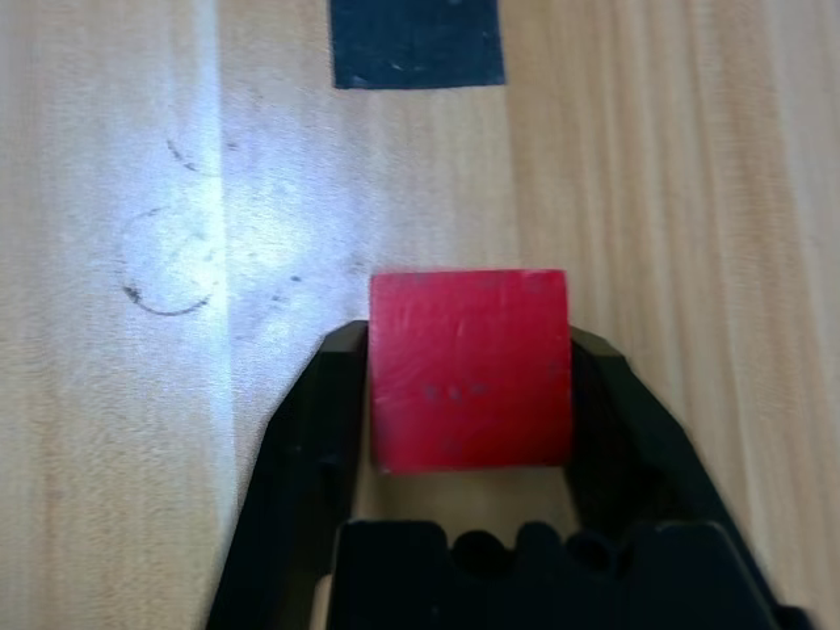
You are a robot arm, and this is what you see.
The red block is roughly 1.6 inches across.
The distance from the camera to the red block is 4.2 inches.
